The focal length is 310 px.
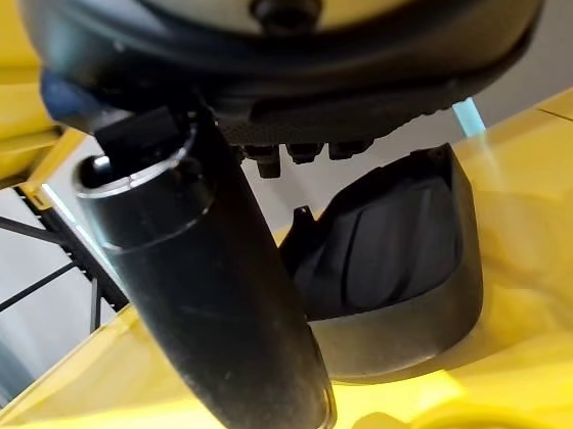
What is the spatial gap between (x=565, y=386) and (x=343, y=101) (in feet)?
0.46

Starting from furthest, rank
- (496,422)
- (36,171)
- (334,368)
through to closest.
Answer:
(36,171)
(334,368)
(496,422)

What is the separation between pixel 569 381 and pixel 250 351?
0.13 meters

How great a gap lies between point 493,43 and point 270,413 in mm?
88

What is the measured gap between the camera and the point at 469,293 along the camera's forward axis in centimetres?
14.0

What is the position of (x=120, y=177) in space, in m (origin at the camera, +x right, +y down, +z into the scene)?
(-0.032, -0.007, 0.057)

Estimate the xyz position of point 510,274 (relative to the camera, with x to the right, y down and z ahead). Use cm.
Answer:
(12.5, 3.4, 17.8)

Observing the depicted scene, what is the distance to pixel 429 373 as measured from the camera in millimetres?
145

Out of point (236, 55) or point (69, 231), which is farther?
point (69, 231)

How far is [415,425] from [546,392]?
50mm

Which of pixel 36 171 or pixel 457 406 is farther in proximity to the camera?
pixel 36 171

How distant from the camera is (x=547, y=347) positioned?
5.23 inches

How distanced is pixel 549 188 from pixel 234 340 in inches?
10.27

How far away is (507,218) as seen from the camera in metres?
0.22

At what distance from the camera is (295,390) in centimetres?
7.4

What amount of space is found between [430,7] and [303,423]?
9.1 cm

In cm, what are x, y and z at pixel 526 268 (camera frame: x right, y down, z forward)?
(13.2, 3.0, 17.6)

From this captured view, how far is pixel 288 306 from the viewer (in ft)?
0.23

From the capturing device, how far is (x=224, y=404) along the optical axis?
70mm

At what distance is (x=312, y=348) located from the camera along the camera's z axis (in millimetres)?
77

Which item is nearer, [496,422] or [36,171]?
[496,422]

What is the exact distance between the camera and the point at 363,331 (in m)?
0.14

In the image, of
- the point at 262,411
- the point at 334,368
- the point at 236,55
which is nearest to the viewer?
the point at 236,55
